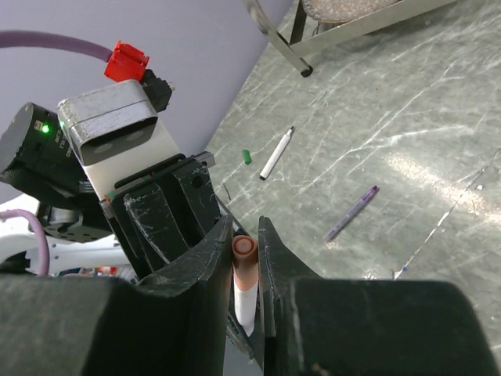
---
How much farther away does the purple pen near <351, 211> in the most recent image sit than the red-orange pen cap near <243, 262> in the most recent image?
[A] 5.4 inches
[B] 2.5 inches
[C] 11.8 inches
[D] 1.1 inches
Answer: [C]
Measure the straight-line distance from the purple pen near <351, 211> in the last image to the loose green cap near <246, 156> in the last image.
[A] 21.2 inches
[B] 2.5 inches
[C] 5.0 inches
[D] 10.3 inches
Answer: [D]
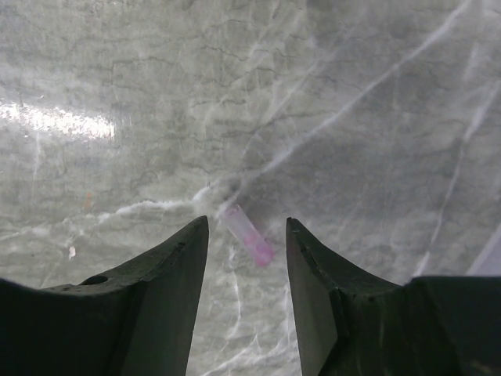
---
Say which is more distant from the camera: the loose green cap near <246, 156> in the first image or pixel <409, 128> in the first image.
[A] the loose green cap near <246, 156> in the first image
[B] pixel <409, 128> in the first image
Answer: [A]
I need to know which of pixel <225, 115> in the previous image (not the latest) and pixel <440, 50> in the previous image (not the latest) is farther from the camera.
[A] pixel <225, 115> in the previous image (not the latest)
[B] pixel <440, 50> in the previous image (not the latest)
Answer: [A]
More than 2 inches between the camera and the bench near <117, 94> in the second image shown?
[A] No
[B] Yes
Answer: [B]
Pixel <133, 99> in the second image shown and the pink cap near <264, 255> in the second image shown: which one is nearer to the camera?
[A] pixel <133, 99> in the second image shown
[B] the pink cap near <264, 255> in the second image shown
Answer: [A]
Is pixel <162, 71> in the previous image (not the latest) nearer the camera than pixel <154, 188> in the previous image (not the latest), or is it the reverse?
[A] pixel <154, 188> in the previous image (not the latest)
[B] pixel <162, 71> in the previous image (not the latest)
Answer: [A]
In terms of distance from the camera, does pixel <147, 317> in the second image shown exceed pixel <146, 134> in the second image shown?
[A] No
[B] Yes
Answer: [A]
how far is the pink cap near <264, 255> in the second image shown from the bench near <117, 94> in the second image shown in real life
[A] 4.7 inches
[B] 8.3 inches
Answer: [A]
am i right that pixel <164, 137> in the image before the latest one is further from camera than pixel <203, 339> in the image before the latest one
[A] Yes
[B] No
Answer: [A]
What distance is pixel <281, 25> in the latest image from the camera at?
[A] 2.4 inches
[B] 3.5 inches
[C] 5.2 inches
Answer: [C]
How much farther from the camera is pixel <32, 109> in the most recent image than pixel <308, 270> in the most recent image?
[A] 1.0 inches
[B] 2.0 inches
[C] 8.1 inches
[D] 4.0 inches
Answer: [B]
